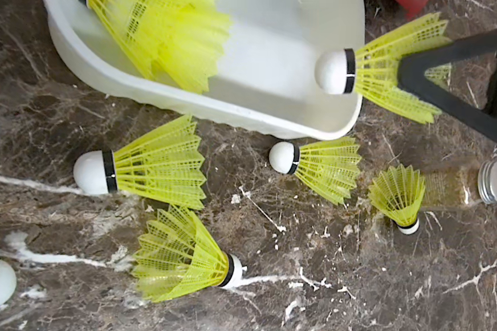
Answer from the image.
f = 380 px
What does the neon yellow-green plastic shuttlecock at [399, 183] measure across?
6.1 cm.
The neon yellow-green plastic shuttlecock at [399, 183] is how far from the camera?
44.3 cm.
